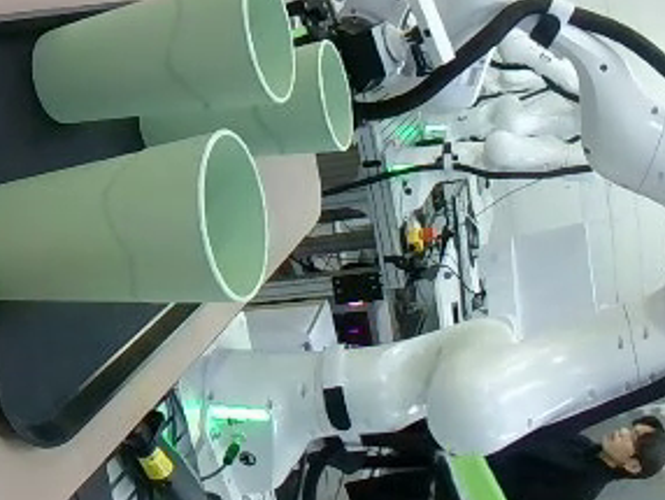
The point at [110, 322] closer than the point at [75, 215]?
No
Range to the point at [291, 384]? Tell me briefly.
Approximately 104.5 centimetres.
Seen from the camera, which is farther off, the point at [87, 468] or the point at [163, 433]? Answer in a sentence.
I'd go with the point at [163, 433].
